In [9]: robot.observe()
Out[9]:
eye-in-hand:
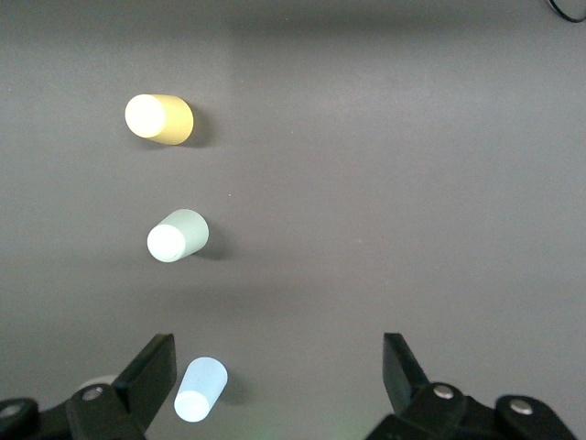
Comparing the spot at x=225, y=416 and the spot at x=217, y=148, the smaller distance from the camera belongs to the spot at x=217, y=148.
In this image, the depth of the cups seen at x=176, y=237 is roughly 50 cm.
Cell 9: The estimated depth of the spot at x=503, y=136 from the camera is 54 cm.
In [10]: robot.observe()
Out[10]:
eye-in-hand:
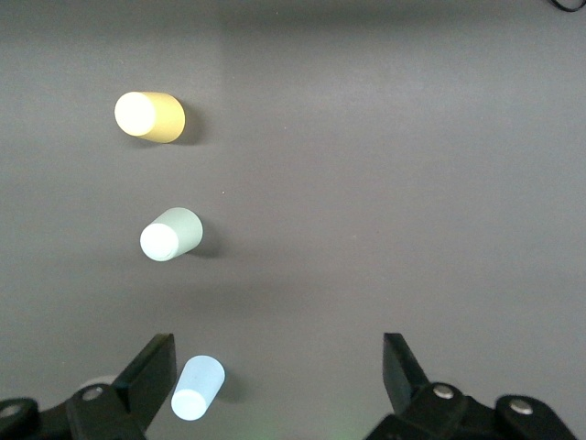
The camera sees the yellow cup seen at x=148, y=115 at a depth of 47 cm.
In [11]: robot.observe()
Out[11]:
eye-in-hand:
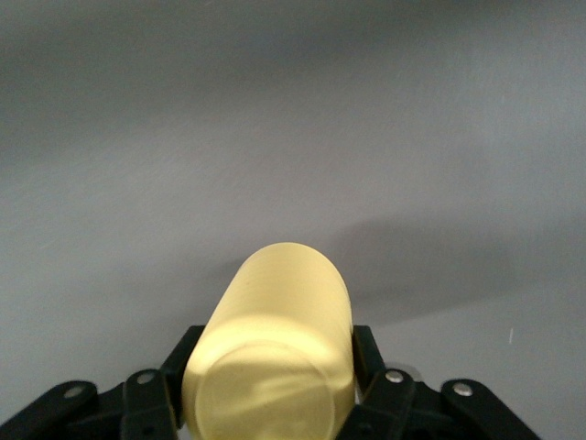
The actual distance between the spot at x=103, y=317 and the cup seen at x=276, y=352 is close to 25 cm.
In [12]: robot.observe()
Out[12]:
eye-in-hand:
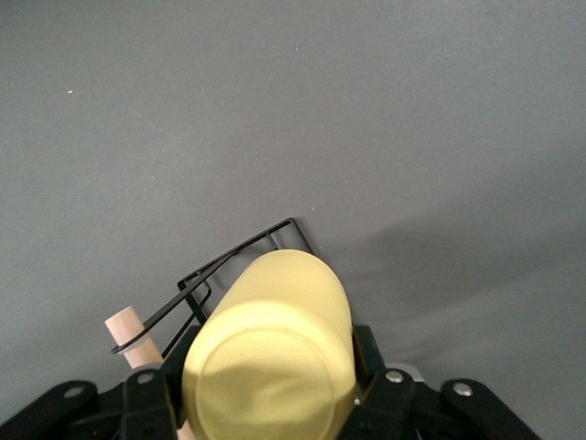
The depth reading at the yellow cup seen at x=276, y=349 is 11 cm.
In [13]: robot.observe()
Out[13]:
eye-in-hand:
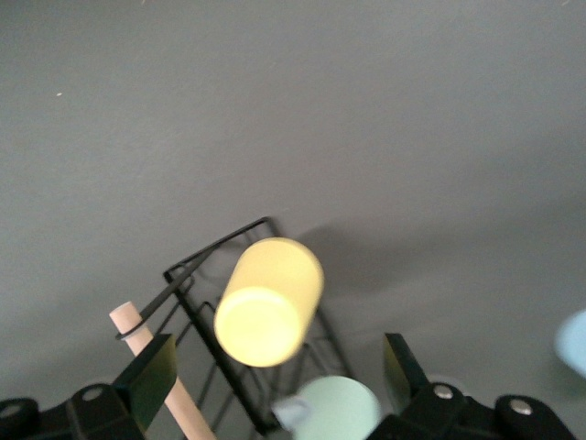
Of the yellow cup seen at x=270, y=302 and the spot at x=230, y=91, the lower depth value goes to the yellow cup seen at x=270, y=302.
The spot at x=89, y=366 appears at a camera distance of 43 cm.
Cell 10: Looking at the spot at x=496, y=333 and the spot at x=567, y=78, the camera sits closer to the spot at x=567, y=78.
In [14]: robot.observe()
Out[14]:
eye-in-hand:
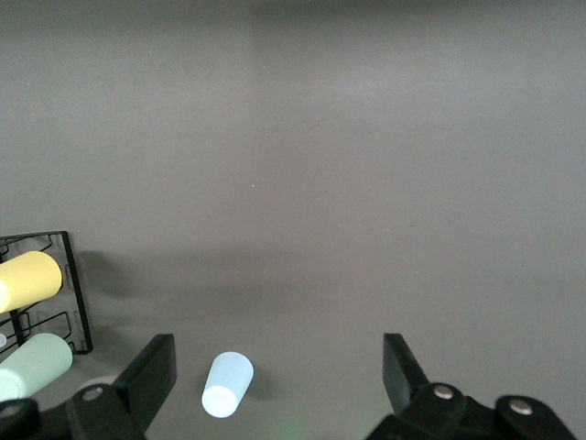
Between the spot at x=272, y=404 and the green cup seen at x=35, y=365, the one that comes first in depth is the green cup seen at x=35, y=365.
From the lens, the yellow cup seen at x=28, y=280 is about 49 cm away.
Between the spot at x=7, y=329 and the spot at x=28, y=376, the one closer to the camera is the spot at x=28, y=376.
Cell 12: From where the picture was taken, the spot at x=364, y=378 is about 12 cm away.
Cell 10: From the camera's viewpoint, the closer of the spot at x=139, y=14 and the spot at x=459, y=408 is the spot at x=459, y=408.
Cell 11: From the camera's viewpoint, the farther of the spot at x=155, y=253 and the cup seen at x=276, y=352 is the spot at x=155, y=253.
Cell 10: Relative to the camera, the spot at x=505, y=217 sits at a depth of 56 cm.
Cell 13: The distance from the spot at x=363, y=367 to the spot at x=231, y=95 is 33 cm.
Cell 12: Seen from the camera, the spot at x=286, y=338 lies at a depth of 11 cm.
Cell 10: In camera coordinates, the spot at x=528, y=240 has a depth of 56 cm.
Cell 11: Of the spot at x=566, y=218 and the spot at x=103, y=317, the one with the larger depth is the spot at x=103, y=317.
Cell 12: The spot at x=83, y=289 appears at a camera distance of 37 cm.
